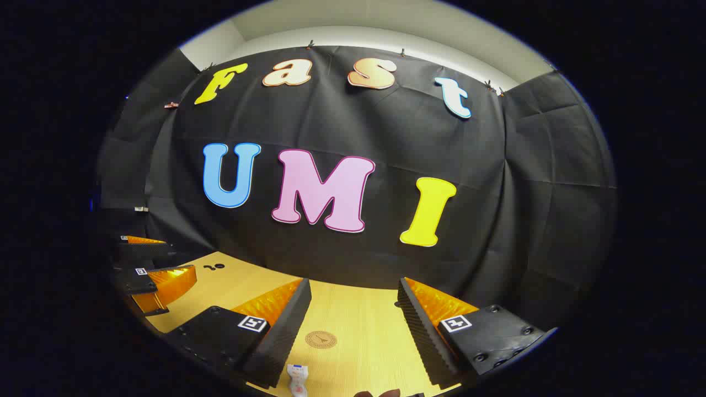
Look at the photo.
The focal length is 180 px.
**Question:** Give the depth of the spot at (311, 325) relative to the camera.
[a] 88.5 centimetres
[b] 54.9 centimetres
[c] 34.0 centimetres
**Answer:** c

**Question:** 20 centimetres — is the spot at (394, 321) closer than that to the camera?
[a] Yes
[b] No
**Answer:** b

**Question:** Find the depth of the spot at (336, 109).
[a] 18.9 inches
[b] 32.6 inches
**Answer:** a

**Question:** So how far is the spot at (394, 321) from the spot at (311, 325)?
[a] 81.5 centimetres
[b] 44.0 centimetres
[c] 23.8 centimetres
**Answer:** c

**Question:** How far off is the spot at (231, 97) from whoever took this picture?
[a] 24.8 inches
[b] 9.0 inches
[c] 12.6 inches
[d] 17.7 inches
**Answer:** d

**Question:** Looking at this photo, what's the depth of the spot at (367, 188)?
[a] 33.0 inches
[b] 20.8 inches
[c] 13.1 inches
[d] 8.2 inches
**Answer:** b

